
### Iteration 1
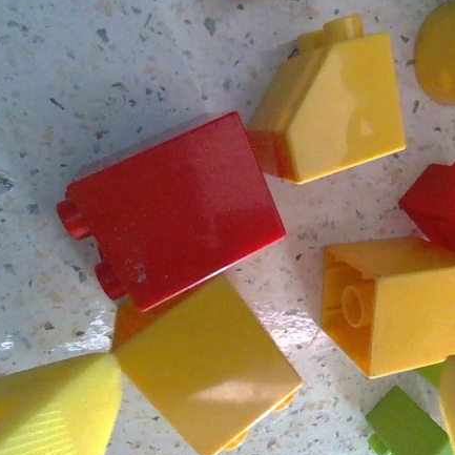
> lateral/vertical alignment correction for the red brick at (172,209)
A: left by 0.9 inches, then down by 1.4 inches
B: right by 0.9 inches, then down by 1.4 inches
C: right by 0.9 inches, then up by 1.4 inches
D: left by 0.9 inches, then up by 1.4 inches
D: left by 0.9 inches, then up by 1.4 inches
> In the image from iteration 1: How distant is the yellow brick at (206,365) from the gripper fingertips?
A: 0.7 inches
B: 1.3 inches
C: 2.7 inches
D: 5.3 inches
A: 0.7 inches

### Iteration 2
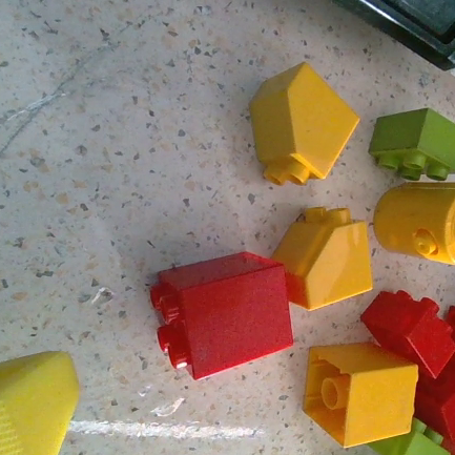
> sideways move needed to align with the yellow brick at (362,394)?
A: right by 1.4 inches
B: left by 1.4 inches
A: right by 1.4 inches
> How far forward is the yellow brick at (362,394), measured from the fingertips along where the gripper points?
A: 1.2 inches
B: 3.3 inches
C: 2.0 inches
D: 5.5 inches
C: 2.0 inches
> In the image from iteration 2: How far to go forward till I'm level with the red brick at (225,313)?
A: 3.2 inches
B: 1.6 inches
B: 1.6 inches
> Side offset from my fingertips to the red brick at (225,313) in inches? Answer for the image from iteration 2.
left by 0.7 inches
